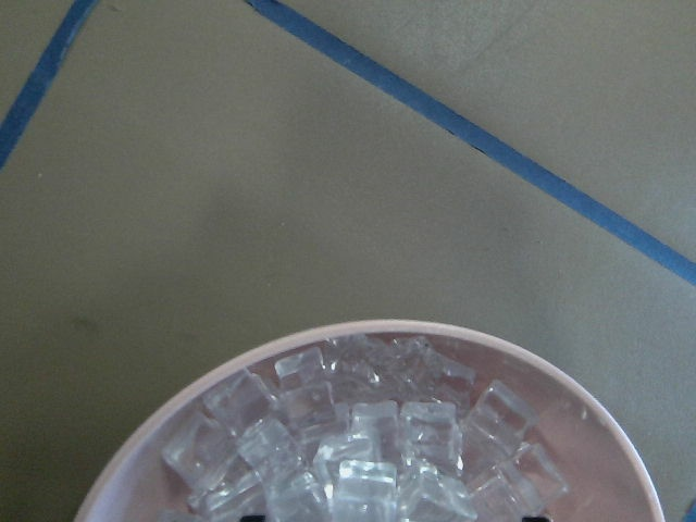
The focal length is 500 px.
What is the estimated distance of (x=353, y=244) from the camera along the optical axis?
0.816ft

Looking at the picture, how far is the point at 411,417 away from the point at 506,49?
183mm

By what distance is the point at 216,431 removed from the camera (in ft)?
0.64

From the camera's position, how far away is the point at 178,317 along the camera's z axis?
24.2 centimetres

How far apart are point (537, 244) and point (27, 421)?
0.26 m

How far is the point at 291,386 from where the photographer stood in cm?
19.9

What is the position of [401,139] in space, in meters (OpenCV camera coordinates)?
(0.026, -0.059, 0.248)

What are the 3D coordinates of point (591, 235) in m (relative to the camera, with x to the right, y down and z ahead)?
(0.126, -0.013, 0.262)

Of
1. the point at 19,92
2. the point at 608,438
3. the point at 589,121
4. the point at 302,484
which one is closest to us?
the point at 608,438

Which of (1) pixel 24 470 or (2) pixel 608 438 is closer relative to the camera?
(2) pixel 608 438

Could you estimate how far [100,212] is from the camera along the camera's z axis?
0.23 metres

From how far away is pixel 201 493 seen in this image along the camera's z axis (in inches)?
7.95

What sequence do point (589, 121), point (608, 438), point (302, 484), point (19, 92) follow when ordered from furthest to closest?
point (589, 121), point (19, 92), point (302, 484), point (608, 438)

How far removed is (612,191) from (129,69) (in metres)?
0.25

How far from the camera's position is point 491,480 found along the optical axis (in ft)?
0.68

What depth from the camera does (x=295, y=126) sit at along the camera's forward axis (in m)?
0.24

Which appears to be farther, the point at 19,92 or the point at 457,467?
the point at 19,92

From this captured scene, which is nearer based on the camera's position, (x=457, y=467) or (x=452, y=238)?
(x=457, y=467)

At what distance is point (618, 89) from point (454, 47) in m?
0.09

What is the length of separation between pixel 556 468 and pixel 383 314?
0.330 feet

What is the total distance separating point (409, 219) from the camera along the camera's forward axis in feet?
0.82

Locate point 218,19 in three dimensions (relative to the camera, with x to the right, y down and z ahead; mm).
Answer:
(-61, -113, 235)

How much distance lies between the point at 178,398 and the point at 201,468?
0.07 metres
